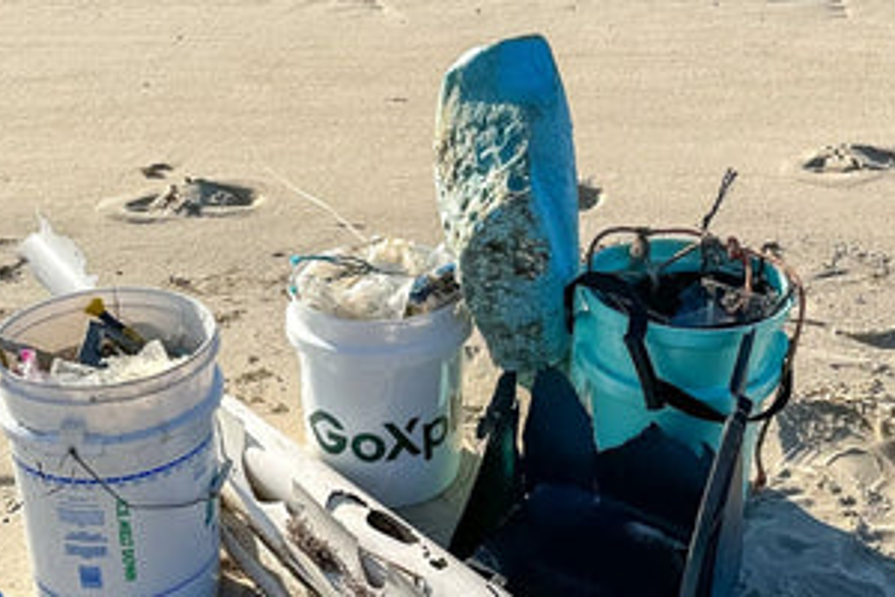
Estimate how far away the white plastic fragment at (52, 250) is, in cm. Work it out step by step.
Edges: (37, 217), (96, 287)
Real span: about 24.8 cm
Apparent span = sqrt((96 - 37)^2 + (287 - 217)^2) = 92 px
Focal length: about 1310 px
Distance = focal length * real span / apparent span = 1310 * 24.8 / 92 = 353.1 cm
